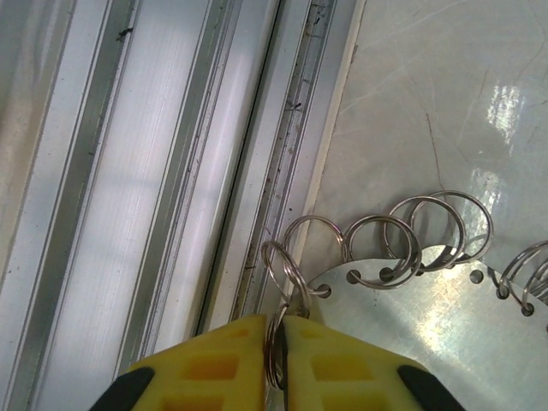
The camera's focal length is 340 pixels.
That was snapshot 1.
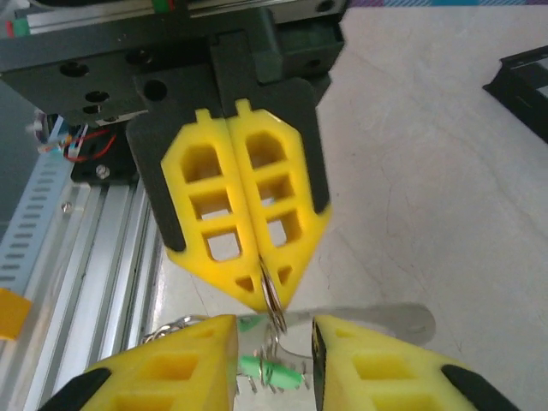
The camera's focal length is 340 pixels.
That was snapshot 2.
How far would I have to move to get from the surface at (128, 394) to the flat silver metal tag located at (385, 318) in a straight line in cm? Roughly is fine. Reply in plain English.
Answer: Just about 26 cm.
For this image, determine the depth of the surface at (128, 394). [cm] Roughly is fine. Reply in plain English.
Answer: 6 cm from the camera.
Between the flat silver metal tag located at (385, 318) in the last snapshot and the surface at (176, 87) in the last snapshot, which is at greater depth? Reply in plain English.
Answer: Farther: the flat silver metal tag located at (385, 318) in the last snapshot
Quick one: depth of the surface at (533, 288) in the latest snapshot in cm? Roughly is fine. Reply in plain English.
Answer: 30 cm.
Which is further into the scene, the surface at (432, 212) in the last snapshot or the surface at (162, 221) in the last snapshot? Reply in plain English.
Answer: The surface at (432, 212) in the last snapshot, it's more distant.
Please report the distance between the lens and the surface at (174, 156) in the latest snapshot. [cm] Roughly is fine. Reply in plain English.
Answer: 9 cm.
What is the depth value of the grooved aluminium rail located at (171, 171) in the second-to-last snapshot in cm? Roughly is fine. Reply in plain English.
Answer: The depth is 10 cm.
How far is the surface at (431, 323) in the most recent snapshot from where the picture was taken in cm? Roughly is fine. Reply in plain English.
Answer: The depth is 28 cm.
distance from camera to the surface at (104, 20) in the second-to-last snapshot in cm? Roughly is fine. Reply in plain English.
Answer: Roughly 10 cm.
